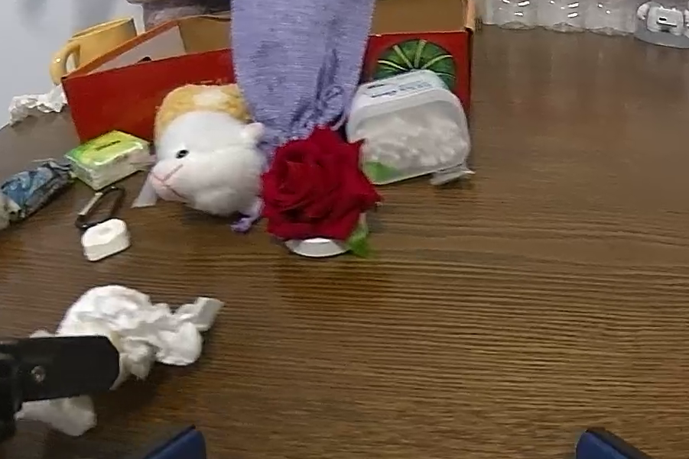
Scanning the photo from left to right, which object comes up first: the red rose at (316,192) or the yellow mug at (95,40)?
the yellow mug
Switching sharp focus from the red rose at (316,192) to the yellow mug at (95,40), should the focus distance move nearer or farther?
farther
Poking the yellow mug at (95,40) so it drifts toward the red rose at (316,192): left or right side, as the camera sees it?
left
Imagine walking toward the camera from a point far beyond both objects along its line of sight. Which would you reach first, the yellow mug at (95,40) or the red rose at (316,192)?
the yellow mug
